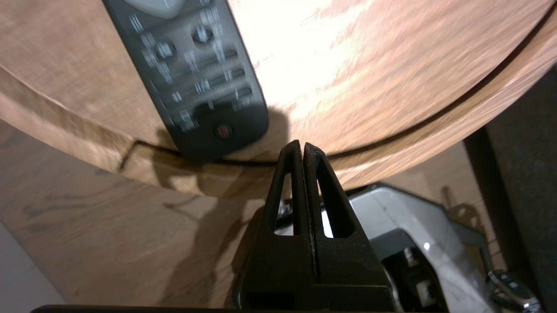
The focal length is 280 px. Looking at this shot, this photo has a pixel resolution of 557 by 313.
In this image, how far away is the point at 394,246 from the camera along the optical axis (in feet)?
1.787

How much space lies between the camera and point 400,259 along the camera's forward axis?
666mm

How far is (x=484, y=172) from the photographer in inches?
31.05

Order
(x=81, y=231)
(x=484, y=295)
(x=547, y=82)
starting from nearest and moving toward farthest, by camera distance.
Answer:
(x=547, y=82)
(x=484, y=295)
(x=81, y=231)

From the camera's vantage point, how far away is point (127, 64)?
0.143 meters

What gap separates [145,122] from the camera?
0.154m

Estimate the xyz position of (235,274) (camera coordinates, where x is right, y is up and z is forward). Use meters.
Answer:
(-0.122, -0.340, 0.823)

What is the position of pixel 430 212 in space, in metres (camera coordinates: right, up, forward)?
(0.299, -0.105, 0.542)

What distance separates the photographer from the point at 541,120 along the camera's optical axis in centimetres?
49.4

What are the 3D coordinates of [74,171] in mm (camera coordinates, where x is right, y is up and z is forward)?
(-540, -32, 743)

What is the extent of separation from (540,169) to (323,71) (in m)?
0.634

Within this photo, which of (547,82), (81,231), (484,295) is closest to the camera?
(547,82)

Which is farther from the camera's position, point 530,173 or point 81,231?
point 81,231

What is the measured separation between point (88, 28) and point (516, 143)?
741 millimetres

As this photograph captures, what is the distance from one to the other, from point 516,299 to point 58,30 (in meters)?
0.519

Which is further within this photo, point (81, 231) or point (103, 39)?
point (81, 231)

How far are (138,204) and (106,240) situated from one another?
5.52 inches

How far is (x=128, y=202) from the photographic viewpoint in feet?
2.521

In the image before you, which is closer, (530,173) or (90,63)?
(90,63)

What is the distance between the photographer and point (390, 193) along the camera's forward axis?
540 millimetres

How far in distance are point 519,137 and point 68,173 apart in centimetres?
106.8

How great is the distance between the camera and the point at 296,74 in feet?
0.528

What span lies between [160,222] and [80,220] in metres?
0.216
